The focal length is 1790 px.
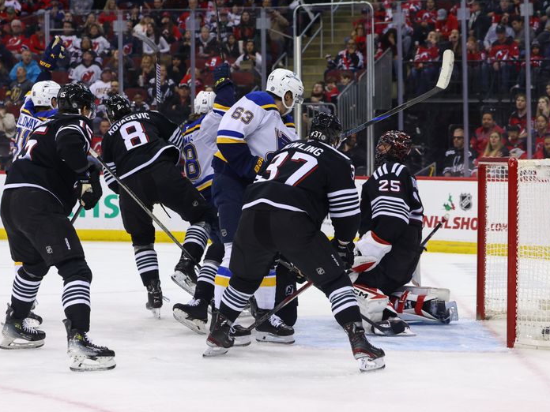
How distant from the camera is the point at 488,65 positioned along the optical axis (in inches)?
662

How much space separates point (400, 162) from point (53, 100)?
1.89 metres

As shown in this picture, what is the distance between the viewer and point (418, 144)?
16865mm

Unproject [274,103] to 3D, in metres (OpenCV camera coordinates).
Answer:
(0.00, -0.48, 8.48)

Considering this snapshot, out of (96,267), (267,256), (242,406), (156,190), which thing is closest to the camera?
(242,406)

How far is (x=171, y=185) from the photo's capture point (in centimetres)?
926

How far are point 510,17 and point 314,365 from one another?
988 centimetres

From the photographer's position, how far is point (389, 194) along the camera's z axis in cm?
895

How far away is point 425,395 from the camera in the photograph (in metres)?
6.55

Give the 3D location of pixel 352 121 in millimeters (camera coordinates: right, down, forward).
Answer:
(736, -811, 17144)

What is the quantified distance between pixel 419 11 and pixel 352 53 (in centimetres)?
78

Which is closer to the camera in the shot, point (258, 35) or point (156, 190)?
point (156, 190)

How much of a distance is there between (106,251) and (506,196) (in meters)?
4.62

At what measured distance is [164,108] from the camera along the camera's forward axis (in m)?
18.1

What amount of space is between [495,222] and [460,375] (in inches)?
192

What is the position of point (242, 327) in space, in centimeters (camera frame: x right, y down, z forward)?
(-15, 56, 816)

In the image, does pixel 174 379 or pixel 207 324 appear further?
pixel 207 324

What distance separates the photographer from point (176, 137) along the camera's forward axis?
9631 millimetres

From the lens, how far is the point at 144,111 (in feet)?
31.2

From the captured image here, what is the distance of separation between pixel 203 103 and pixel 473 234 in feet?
18.7

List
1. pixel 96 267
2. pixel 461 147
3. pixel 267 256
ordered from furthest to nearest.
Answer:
pixel 461 147 → pixel 96 267 → pixel 267 256

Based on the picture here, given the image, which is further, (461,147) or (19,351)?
(461,147)

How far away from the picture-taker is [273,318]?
864 cm
